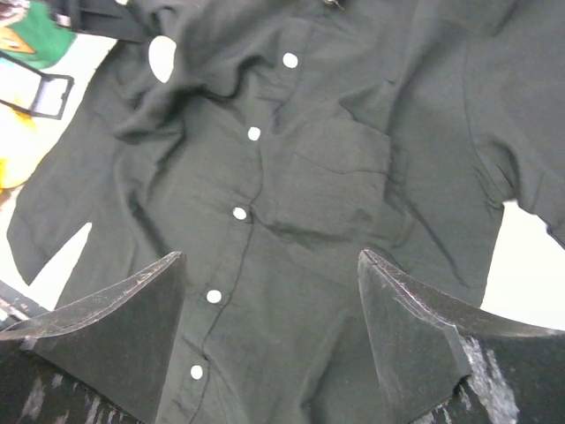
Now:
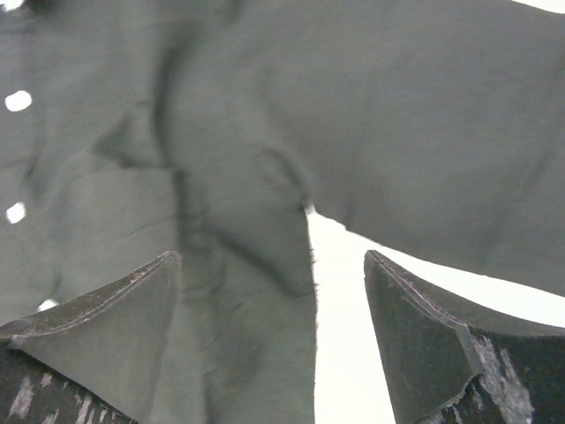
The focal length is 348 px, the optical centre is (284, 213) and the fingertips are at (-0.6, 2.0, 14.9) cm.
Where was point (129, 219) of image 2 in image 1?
[345, 161]
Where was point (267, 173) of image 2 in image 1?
[480, 165]
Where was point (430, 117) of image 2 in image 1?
out of view
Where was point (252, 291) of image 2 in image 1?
[425, 262]
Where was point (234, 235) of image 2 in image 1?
[423, 211]
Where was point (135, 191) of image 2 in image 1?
[359, 142]
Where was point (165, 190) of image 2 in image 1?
[385, 150]
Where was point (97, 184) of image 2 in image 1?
[329, 127]
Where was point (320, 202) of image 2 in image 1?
[528, 203]
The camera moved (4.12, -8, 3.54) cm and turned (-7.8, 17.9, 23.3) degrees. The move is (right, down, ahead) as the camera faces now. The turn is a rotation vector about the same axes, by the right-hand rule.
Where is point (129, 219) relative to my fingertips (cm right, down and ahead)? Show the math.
In image 1: (345, 161)
Lens distortion: small
Corrected for the turn = (345, 161) rotated by (7.8, -17.9, -23.3) degrees = (202, 113)
Parallax in y = 113 - 219 = -106 px
Pixels from centre = 113 - 213 = -100 px
Depth = (focal length * move down - pixels from centre * move ahead) / parallax = (348 * (-8) - (-100) * 3.54) / (-106) = (-2784 - (-354)) / (-106) = -2430 / (-106) = 22.9 cm
Right of the camera = (x - centre x) * depth / focal length = (129 - 284) * 22.9 / 348 = -10.2 cm
Down from the camera = (y - centre y) * depth / focal length = (219 - 213) * 22.9 / 348 = 0.4 cm
From the fingertips = (right, down, depth) - fingertips = (-10.2, 0.4, 22.9) - (-0.6, 2.0, 14.9) = (-9.6, -1.6, 8.0) cm
Between the fingers? no
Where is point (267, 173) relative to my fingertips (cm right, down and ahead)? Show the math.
In image 1: (480, 165)
Lens distortion: small
Corrected for the turn = (480, 165) rotated by (7.8, -17.9, -23.3) degrees = (322, 75)
Parallax in y = 75 - 173 = -98 px
Pixels from centre = 75 - 213 = -138 px
Depth = (focal length * move down - pixels from centre * move ahead) / parallax = (348 * (-8) - (-138) * 3.54) / (-98) = (-2784 - (-488.52)) / (-98) = -2295.48 / (-98) = 23.4 cm
Right of the camera = (x - centre x) * depth / focal length = (267 - 284) * 23.4 / 348 = -1.1 cm
Down from the camera = (y - centre y) * depth / focal length = (173 - 213) * 23.4 / 348 = -2.7 cm
From the fingertips = (right, down, depth) - fingertips = (-1.1, -2.7, 23.4) - (-0.6, 2.0, 14.9) = (-0.5, -4.7, 8.5) cm
Between the fingers? no
